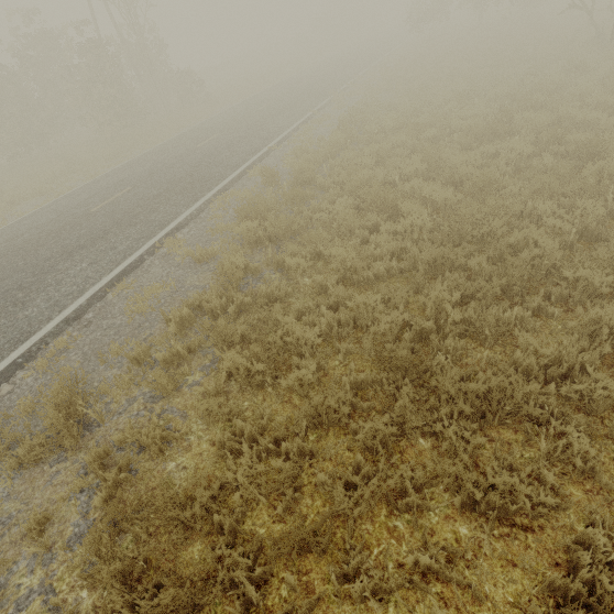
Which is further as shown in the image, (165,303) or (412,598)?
(165,303)

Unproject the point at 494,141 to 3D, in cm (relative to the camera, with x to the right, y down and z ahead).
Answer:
(499, -443, 945)

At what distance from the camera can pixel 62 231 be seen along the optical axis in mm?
9643

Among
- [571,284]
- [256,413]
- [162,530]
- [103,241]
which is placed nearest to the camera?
[162,530]

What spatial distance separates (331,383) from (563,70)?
15712 mm

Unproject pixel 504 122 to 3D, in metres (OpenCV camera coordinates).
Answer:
(5.67, -5.33, 10.20)

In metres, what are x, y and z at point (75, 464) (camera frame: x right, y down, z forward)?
(-2.78, 1.88, 4.18)

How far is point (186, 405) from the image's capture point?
4.63 meters

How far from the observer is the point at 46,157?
61.8 feet

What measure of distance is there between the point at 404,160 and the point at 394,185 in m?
0.84

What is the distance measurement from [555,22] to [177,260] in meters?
29.5

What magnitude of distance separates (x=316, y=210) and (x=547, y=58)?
14.1 m

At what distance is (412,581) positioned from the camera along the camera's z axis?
2.93 m

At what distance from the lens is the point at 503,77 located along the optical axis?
13.9 m

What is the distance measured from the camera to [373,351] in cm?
475

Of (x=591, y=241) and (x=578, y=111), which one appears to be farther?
(x=578, y=111)

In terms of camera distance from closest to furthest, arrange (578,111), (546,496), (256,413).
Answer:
(546,496), (256,413), (578,111)

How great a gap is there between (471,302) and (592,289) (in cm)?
147

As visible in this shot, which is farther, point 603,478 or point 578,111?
point 578,111

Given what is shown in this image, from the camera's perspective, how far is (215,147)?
13829mm

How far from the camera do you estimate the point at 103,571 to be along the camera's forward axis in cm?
285

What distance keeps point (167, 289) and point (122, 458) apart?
3629mm

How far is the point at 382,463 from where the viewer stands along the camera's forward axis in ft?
10.7
